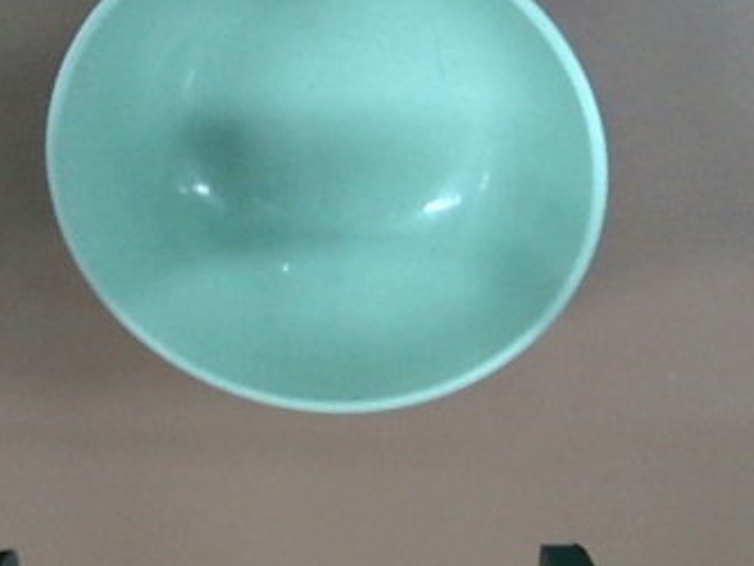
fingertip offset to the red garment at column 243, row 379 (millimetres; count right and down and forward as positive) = Not in the image.
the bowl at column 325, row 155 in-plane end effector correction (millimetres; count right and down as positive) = [7, -72]
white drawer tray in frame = No.
